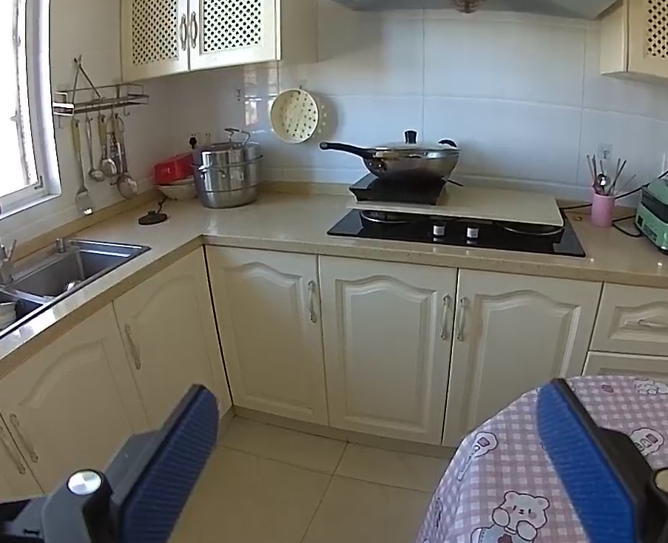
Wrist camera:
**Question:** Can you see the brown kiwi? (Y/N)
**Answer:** N

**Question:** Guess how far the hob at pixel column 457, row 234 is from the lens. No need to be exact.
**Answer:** 1.3 metres

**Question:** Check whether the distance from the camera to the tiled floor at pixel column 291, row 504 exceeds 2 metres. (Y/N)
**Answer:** N

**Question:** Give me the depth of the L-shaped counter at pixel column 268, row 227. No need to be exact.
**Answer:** 1.5 metres

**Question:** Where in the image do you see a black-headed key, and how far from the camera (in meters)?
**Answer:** I can't spot any black-headed key.

